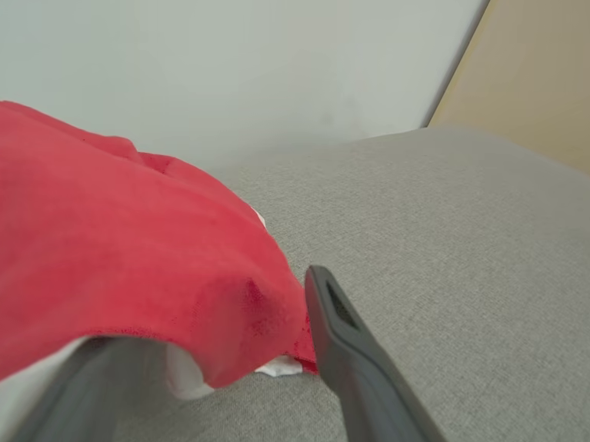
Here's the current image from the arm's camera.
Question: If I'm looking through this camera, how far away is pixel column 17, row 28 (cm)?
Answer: 36 cm

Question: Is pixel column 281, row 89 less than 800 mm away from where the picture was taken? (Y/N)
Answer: Y

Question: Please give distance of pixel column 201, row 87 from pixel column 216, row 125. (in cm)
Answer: 7 cm

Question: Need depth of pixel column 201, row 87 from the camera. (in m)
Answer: 0.55 m

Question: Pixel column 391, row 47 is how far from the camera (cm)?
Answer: 82 cm

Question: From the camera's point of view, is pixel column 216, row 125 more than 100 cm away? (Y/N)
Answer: N

